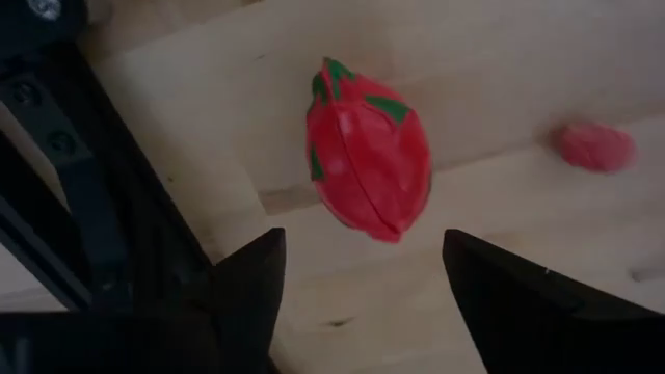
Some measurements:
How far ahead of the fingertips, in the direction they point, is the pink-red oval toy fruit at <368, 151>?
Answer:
About 0.009 meters, forward only.
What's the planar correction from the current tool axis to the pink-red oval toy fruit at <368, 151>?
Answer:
Move 0.001 meters right and 0.030 meters up.
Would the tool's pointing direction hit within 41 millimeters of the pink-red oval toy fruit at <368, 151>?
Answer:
Yes
